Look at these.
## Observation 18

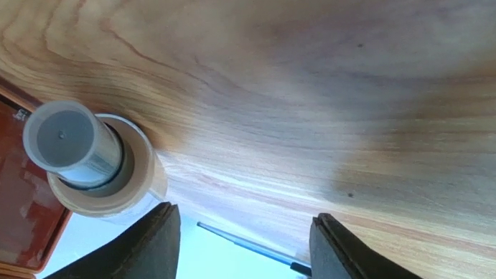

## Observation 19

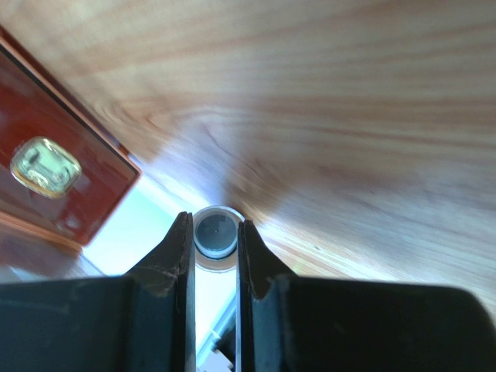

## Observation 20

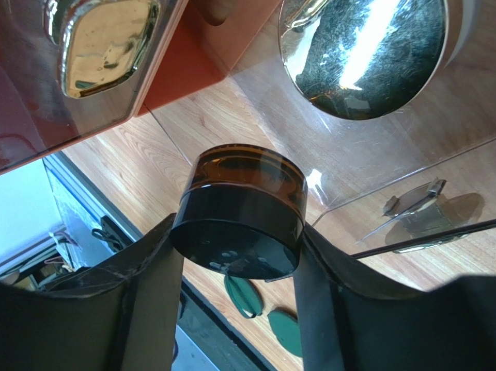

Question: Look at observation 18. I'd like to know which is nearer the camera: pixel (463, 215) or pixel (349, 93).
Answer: pixel (349, 93)

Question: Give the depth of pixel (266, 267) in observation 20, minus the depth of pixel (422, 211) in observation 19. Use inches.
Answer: 2.1 in

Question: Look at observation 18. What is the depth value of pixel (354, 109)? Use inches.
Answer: 2.9 in

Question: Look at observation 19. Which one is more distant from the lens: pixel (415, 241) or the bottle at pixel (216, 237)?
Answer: the bottle at pixel (216, 237)

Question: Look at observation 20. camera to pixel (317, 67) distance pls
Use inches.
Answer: 4.6 in

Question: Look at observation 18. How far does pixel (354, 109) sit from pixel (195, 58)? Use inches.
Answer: 1.2 in

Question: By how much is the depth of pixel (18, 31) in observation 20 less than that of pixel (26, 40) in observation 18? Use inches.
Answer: 1.3 in

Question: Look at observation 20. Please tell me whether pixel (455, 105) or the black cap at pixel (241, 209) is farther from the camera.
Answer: pixel (455, 105)

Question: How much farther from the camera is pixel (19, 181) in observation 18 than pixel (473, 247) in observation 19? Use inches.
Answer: 5.4 in

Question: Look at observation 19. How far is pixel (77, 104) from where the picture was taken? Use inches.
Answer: 7.4 in

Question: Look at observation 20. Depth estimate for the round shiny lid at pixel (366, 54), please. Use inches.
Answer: 4.1 in

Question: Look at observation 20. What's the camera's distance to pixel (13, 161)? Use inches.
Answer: 5.2 in

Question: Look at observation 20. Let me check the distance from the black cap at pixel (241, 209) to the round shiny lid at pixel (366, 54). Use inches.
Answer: 2.5 in

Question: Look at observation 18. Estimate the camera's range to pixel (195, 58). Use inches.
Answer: 3.3 in

